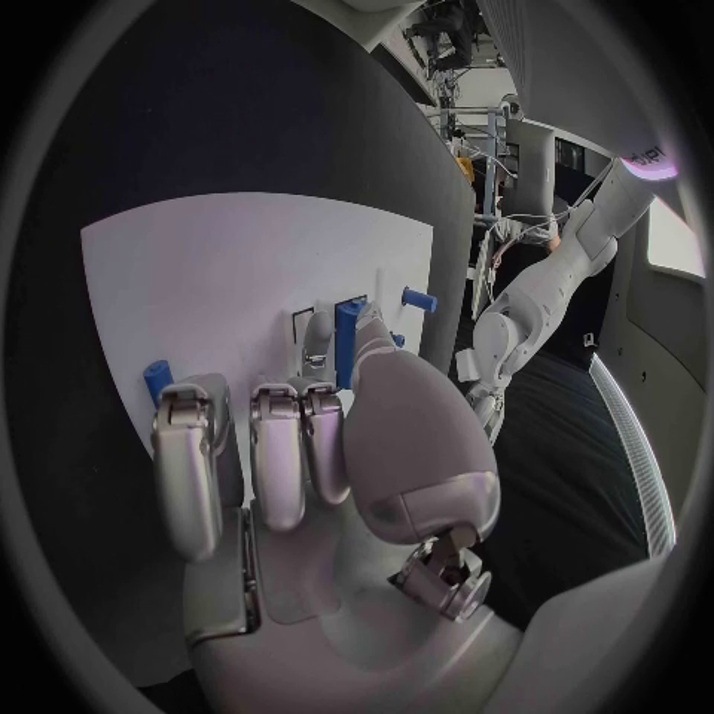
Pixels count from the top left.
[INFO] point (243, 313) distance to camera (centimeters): 11.4
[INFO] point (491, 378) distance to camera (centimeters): 31.1
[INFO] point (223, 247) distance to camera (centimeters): 9.5
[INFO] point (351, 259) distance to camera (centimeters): 17.1
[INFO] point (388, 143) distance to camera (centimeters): 16.9
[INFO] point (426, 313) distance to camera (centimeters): 35.8
